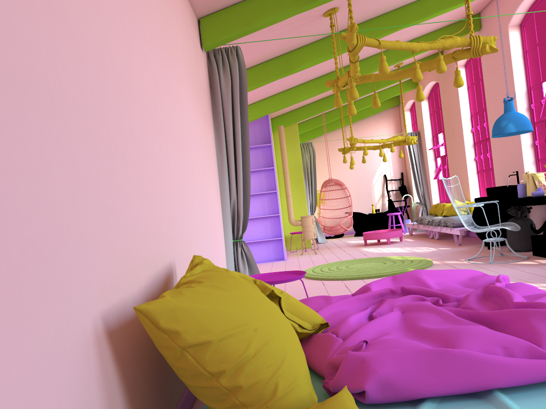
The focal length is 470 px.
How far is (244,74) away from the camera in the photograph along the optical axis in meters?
4.87

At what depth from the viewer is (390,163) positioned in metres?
14.7

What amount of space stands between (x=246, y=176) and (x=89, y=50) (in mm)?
3203

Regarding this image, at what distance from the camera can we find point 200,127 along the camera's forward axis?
4.02m

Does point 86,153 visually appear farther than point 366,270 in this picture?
No

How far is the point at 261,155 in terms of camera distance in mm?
9622

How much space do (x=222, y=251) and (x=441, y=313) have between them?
8.19 ft

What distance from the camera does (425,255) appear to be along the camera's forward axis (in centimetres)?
781

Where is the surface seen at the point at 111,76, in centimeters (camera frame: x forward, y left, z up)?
(192, 66, 54)

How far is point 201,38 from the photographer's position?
4.67 metres

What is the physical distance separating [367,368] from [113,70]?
1.56 metres

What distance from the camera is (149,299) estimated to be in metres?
2.08

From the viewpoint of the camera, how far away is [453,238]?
1007 centimetres

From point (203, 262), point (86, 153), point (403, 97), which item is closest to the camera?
point (86, 153)

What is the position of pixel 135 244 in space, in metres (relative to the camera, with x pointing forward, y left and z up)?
(1.98, 0.58, -0.14)

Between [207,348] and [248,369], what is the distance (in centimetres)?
16

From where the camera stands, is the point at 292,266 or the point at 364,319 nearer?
the point at 364,319

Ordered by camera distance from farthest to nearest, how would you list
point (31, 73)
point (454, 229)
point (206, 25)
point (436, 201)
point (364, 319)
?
point (436, 201) > point (454, 229) > point (206, 25) > point (364, 319) > point (31, 73)

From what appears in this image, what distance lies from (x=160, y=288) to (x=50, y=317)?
3.43ft

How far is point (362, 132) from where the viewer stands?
14756 mm

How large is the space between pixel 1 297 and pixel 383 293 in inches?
88.4

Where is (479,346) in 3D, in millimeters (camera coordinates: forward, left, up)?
(1876, -817, -544)

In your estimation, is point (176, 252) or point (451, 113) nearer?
point (176, 252)
